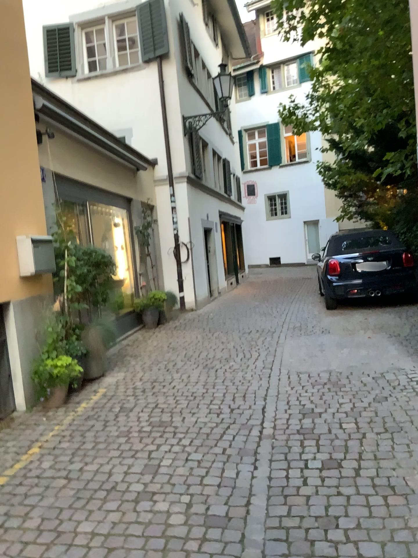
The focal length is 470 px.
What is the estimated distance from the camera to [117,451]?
126 inches

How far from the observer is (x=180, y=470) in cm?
284

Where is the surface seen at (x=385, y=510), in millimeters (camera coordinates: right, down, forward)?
(864, 1154, 2268)

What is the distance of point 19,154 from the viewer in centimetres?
433

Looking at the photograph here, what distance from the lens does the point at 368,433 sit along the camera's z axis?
313cm

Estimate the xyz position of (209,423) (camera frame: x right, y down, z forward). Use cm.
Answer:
(1, 116, 360)

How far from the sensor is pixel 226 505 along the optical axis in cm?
243

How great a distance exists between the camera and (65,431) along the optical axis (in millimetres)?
3625

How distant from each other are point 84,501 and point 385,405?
2297mm

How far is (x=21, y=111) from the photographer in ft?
14.3

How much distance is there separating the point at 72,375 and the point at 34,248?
1.23 metres

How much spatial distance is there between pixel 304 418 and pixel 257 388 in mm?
919

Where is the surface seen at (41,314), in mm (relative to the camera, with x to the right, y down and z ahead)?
(-1574, 387, 4395)

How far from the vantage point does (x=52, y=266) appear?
4582 mm

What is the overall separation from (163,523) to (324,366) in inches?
116

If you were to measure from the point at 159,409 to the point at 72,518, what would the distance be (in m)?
1.59

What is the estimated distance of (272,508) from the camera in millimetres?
2377
